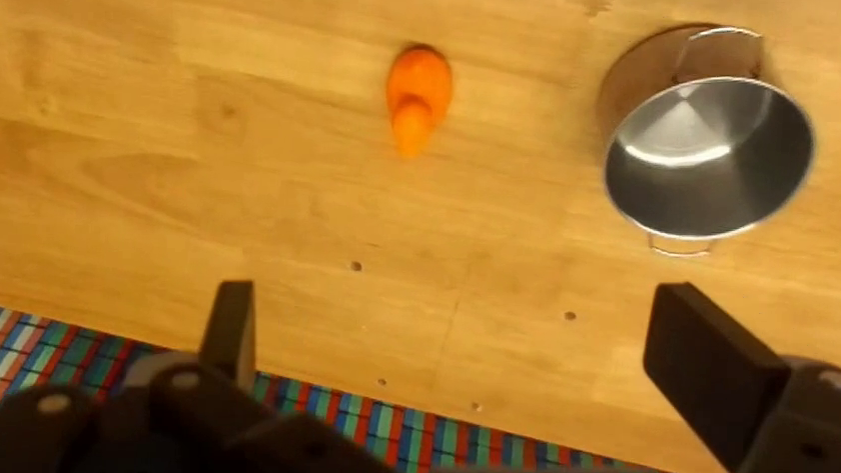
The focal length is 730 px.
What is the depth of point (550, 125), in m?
0.444
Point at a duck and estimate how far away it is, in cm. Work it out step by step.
Location: (422, 85)
Endpoints: (418, 44), (418, 154)
Size in pixels = 154 - 44 = 110 px
Physical size ≈ 6.3 cm
Distance = focal length · physical size / size in pixels = 730 · 6.3 / 110 = 41.8 cm
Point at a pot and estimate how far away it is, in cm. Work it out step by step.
Location: (712, 156)
Endpoints: (642, 41), (749, 228)
Size in pixels = √((749 - 642)² + (228 - 41)²) = 215 px
Physical size ≈ 11.4 cm
Distance = focal length · physical size / size in pixels = 730 · 11.4 / 215 = 38.7 cm
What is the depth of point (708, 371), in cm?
13.6
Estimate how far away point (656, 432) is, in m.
0.599
